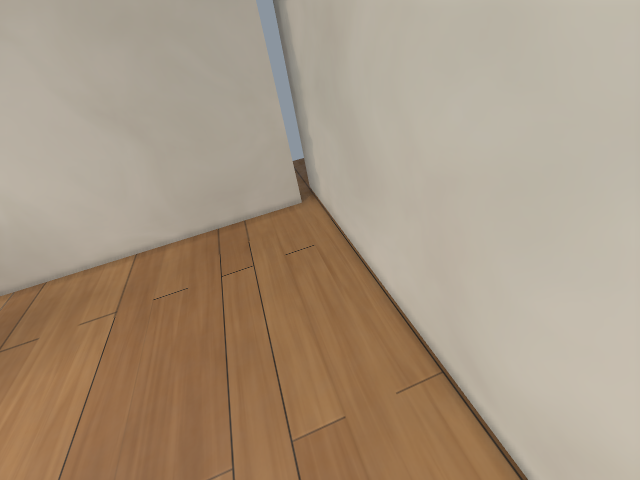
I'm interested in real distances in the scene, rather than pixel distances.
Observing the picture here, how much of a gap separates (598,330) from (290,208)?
1221 millimetres

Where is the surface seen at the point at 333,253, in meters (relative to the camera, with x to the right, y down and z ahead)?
(0.053, 0.053, 1.071)

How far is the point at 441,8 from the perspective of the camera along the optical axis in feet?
1.150

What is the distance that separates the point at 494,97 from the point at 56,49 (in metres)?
1.231

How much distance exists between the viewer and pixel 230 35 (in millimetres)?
963

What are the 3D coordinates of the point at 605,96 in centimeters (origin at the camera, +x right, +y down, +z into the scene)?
(23.9, -12.0, 22.7)

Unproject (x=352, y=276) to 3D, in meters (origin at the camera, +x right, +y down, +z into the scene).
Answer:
(0.115, 0.129, 0.959)

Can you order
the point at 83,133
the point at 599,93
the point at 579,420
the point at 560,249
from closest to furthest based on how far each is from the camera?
the point at 599,93, the point at 560,249, the point at 579,420, the point at 83,133

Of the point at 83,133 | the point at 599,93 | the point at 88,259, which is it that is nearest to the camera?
the point at 599,93

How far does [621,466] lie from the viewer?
31.9 centimetres

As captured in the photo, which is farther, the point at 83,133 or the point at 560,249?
the point at 83,133

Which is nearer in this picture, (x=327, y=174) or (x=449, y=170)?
(x=449, y=170)

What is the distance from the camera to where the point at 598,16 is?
216 mm

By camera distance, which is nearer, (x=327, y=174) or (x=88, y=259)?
(x=327, y=174)

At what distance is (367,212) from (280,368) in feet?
1.671

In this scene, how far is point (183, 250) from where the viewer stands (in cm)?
125.1

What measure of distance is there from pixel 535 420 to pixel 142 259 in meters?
1.428

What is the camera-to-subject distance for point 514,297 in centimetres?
39.0

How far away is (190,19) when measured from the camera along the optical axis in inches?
35.72

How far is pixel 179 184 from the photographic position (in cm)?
118.1

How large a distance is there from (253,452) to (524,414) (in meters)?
0.536

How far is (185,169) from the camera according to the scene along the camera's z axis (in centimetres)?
115.6

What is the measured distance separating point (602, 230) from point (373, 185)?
0.501 m
